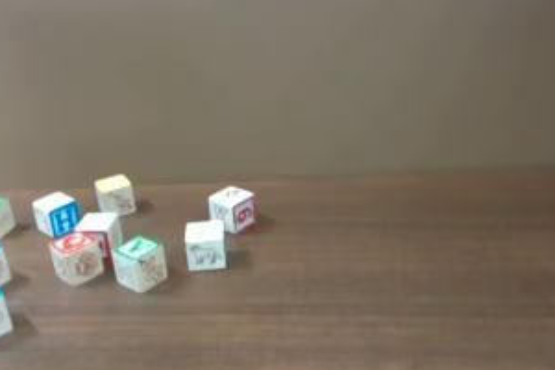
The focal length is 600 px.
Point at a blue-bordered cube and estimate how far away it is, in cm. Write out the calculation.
Location: (54, 208)
Edges: (36, 223), (79, 206)
Size in the image = sqrt((79 - 36)**2 + (223 - 206)**2) = 46 px
Actual size ~ 4.3 cm
Depth = focal length * actual size / size in the image = 600 * 4.3 / 46 = 56.1 cm
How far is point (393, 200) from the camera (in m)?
0.562
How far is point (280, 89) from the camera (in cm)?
59.2
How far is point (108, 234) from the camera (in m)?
0.492
